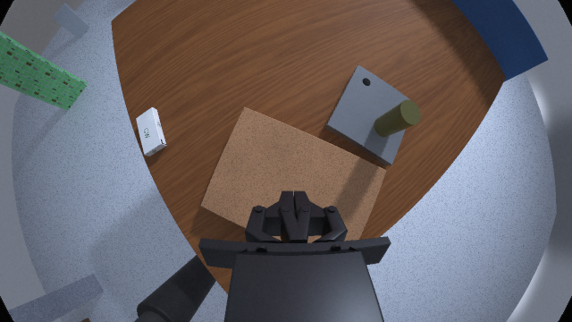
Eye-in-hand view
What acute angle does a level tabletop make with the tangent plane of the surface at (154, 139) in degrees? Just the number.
1
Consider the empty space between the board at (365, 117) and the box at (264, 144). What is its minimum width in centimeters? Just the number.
1.3
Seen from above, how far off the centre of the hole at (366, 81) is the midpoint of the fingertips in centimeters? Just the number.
18.5
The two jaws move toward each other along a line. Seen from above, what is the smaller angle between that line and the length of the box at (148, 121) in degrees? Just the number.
63
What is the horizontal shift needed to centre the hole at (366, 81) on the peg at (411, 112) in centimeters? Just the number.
6.8
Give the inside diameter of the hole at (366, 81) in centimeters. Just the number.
1.3
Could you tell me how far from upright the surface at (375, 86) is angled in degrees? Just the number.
90
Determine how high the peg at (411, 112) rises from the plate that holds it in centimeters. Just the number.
6.6
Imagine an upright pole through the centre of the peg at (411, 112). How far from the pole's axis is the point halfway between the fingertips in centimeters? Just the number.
15.3
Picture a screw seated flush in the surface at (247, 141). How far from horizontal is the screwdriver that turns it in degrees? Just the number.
90
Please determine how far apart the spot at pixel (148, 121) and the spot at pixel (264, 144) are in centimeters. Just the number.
17.9
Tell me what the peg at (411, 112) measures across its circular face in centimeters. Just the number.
2.8
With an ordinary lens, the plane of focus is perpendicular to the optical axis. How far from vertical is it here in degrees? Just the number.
85
